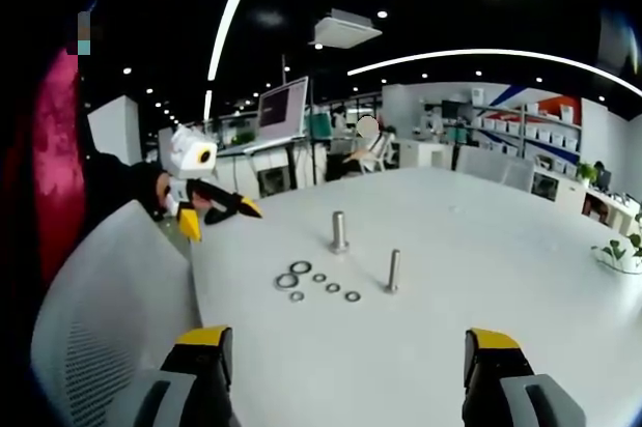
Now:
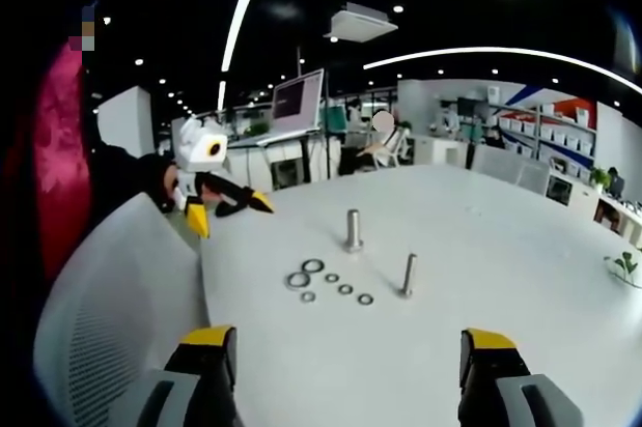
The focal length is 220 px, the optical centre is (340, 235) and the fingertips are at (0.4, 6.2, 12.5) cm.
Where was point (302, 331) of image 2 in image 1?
[292, 329]
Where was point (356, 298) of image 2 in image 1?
[344, 296]
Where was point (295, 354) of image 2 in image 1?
[286, 352]
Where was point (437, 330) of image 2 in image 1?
[424, 324]
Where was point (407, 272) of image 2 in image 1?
[391, 267]
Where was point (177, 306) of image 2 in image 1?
[169, 312]
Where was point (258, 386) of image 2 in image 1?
[253, 385]
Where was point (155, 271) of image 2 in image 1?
[147, 276]
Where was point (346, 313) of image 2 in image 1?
[335, 311]
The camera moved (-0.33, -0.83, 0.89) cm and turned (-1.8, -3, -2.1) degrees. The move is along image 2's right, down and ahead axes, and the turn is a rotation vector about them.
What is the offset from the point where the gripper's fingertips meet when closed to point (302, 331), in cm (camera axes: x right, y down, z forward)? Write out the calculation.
In image 1: (292, 329)
Lens distortion: too large to triangulate
Estimated depth ≈ 21.8 cm
Right of the camera ≈ -4.1 cm
Down from the camera ≈ 10.3 cm
Offset = (right, down, depth) − fingertips = (-4.1, 10.3, 21.8) − (0.4, 6.2, 12.5) = (-4.5, 4.1, 9.3) cm
Would the fingertips close on that exact spot? no
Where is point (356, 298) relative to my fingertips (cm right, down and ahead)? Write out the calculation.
In image 1: (344, 296)
Lens distortion: small
With the camera's turn undone = (344, 296) rotated by (1.8, 3, 2.1) degrees = (353, 289)
Parallax in y = 289 − 298 = -9 px, too small to triangulate
Estimated depth ≈ 25.9 cm
Right of the camera ≈ 2.0 cm
Down from the camera ≈ 7.7 cm
Offset = (right, down, depth) − fingertips = (2.0, 7.7, 25.9) − (0.4, 6.2, 12.5) = (1.6, 1.5, 13.4) cm
Would the fingertips close on that exact spot? no
